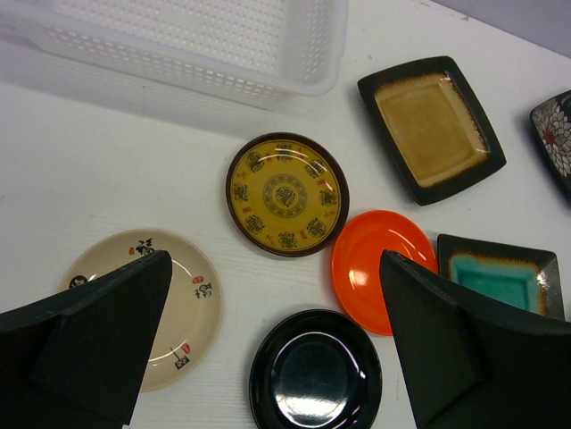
Prompt: Tell me how far into the scene pixel (470, 105) sits, measured from the camera. Tell me briefly.
Response: It's about 51.9 cm away.

Prompt: Give the depth of pixel (2, 320) relative to the camera. Tell me briefly.
Response: 7.6 cm.

Prompt: Estimate depth: the black round plate seen at (314, 370). Tell me briefly.
Response: I'd estimate 37.4 cm.

Prompt: Give the pixel coordinates of the cream plate.
Response: (192, 290)

